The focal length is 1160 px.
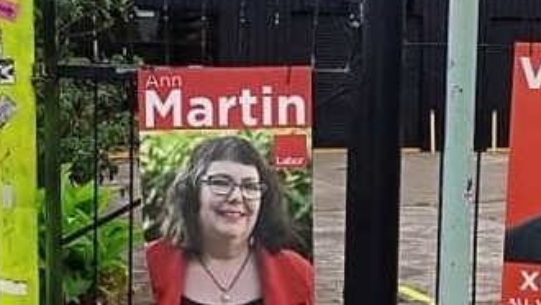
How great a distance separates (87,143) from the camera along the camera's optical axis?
27.1ft

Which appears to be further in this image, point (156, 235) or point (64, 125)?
point (64, 125)

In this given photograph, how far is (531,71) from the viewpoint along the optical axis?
4545mm

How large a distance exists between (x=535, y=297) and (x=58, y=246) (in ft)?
6.82

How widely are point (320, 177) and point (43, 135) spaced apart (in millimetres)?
15163

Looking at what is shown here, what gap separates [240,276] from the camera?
190 inches

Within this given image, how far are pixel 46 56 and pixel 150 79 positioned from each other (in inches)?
16.3

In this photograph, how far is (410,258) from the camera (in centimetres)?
1098

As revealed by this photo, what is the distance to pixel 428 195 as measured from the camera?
17161 millimetres

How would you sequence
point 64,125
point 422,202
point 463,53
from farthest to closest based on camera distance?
1. point 422,202
2. point 64,125
3. point 463,53

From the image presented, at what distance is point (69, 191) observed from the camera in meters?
6.07

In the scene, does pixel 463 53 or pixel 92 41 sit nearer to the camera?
pixel 463 53

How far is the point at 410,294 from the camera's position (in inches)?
351

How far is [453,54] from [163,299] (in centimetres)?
163

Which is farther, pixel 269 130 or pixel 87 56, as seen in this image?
pixel 87 56

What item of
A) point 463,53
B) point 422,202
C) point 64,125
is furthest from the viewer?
point 422,202

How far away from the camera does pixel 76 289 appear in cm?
553

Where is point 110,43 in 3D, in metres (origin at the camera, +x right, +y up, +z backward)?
(-1.37, 0.94, -10.29)

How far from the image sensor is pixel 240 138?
4711 millimetres

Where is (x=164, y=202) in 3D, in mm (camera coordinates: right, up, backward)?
(-431, -206, -4844)

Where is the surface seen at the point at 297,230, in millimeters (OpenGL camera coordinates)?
(111, -319, -4748)

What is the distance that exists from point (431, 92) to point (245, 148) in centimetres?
2097

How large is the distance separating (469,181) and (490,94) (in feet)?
63.6
